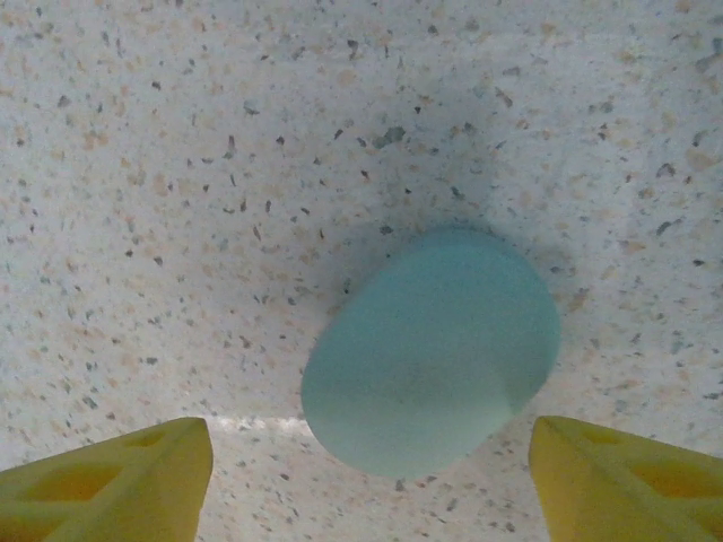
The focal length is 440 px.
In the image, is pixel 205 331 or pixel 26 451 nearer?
pixel 205 331

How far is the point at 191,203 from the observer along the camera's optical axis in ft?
0.369

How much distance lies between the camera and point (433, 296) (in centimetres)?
8.9

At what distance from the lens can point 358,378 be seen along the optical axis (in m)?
0.096

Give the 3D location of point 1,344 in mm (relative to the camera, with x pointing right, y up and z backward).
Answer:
(-111, -21, -134)

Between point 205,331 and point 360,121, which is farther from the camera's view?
point 205,331

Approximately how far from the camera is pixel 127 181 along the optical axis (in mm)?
113

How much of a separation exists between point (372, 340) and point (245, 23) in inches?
2.99

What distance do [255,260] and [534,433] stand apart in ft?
0.252

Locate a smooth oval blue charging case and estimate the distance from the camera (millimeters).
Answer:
[435,351], 92 millimeters

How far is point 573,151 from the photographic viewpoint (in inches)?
3.79

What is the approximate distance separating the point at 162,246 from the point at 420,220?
0.224 ft

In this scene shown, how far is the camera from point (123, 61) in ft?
0.343

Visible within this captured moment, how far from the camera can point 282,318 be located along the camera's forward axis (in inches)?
4.65

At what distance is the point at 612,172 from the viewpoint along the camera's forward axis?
96 mm

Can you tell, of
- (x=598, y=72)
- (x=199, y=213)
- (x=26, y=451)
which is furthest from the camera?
(x=26, y=451)

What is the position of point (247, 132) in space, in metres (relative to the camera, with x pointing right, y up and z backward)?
(-0.028, 0.034, -0.105)

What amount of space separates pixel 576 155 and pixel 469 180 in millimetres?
24
